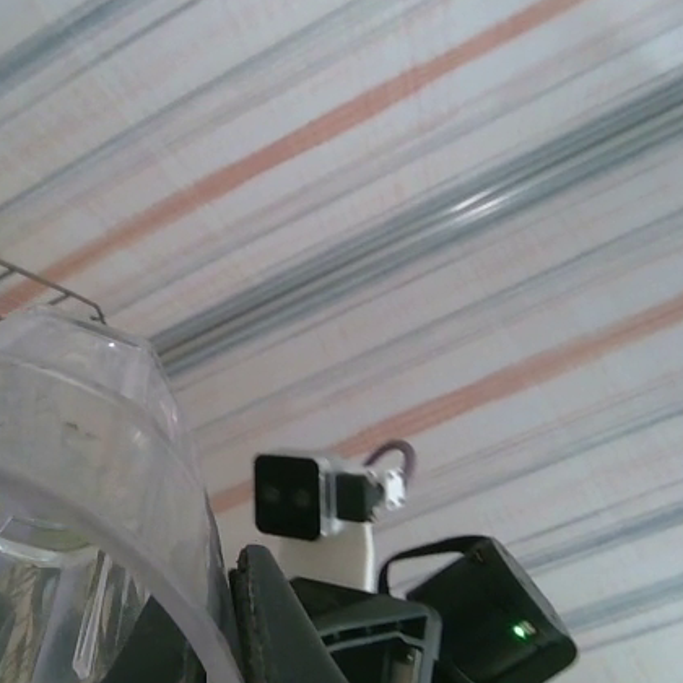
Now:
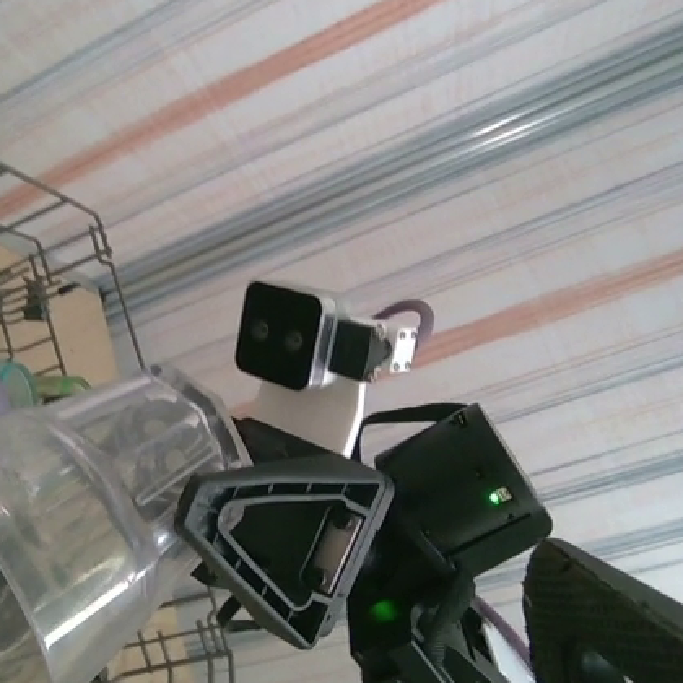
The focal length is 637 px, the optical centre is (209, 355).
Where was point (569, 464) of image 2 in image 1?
[571, 522]
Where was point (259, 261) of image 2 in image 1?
[254, 339]
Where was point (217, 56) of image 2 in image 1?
[202, 157]
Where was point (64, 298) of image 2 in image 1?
hidden
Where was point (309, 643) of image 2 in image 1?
moved
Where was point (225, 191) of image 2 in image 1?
[216, 276]
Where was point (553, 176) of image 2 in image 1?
[524, 246]
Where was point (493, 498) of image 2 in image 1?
moved
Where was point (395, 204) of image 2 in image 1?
[379, 280]
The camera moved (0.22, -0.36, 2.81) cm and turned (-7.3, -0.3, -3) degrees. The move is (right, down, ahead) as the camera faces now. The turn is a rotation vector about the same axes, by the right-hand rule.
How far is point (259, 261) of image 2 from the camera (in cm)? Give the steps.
Match in image 1: (254, 339)
Lens distortion: small
Without the rotation = (254, 339) rotated by (7.3, 0.3, 3) degrees = (261, 260)
Shift in x = 261 - 259 = 2 px, too small to triangulate
Estimated depth ≈ 96.6 cm
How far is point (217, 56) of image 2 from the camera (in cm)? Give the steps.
Match in image 1: (202, 157)
Lens distortion: small
Without the rotation = (202, 157) rotated by (7.3, 0.3, 3) degrees = (218, 64)
Shift in y = 64 - 56 = 8 px, too small to triangulate
Estimated depth ≈ 62.6 cm
